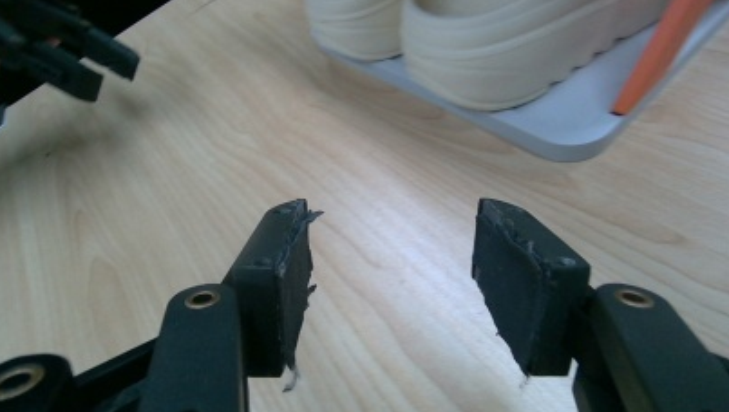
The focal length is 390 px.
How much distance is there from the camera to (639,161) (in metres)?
0.19

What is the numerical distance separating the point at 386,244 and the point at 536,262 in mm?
127

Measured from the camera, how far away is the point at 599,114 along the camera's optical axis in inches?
7.58

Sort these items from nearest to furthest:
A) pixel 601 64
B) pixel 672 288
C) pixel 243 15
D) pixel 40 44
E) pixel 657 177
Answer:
pixel 672 288
pixel 657 177
pixel 601 64
pixel 40 44
pixel 243 15

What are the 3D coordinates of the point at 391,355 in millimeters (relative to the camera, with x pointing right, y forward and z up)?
(12, 168, -64)

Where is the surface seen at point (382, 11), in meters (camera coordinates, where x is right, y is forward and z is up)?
(0.011, 0.241, 0.119)

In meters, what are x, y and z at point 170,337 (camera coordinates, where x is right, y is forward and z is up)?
(-0.030, 0.061, -0.021)

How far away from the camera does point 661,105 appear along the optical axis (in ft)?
0.66

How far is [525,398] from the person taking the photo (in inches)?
5.71

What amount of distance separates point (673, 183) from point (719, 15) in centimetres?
10.8

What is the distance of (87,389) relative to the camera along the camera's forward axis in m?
0.06

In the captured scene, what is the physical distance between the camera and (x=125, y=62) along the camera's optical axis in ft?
1.02

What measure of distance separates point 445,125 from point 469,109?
1.9cm

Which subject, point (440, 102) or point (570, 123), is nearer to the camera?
point (570, 123)

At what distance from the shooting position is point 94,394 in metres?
0.06

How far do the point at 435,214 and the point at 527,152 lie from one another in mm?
59

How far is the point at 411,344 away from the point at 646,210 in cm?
11.8

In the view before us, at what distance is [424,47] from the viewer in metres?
0.20

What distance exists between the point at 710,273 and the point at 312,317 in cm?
16.5

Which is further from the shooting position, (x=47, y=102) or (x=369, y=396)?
(x=47, y=102)

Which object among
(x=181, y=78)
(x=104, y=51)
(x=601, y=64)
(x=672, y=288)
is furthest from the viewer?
(x=181, y=78)

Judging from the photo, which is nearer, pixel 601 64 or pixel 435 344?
pixel 435 344

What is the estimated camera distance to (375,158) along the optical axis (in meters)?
0.23
